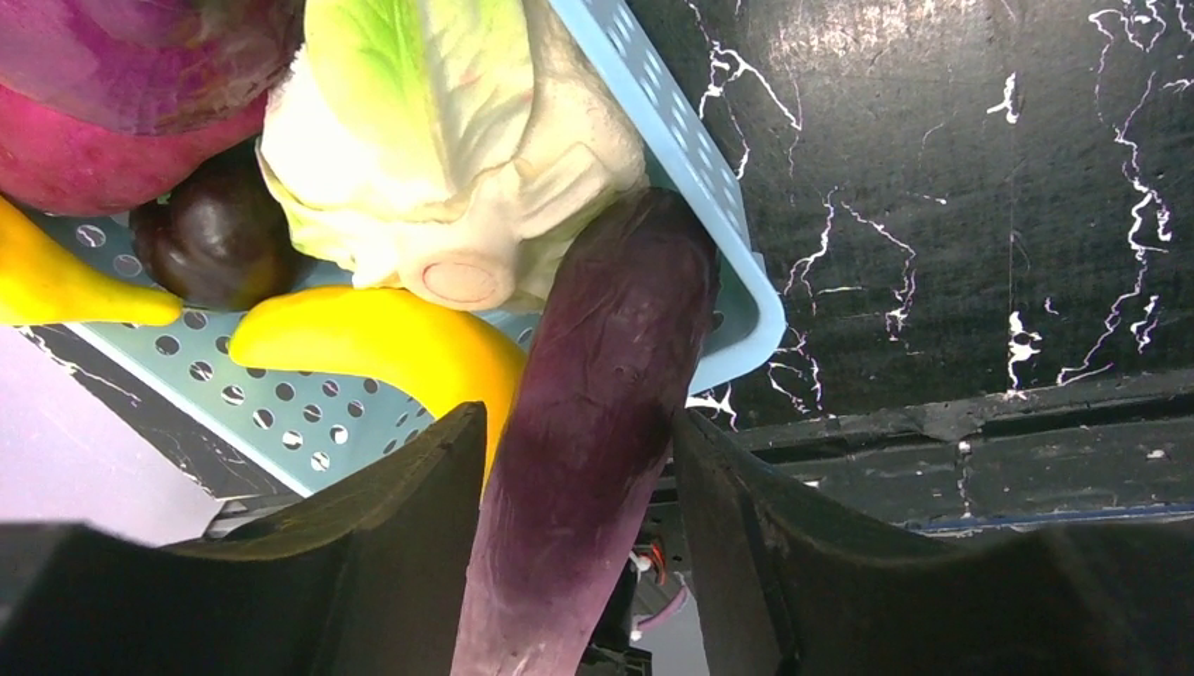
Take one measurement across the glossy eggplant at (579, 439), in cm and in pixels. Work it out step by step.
True span ≈ 3.7 cm
Edges: (511, 417), (662, 466)
Span in pixels = √((662 − 511)² + (466 − 417)²) = 159 px
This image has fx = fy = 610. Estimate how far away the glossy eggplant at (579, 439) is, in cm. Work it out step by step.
Depth = focal length × true span / span in pixels = 610 × 3.7 / 159 = 14.2 cm
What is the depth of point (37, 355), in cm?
37.4
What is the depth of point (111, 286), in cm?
20.1
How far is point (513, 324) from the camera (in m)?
0.218
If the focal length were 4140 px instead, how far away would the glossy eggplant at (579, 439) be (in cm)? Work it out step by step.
Depth = focal length × true span / span in pixels = 4140 × 3.7 / 159 = 96.3 cm
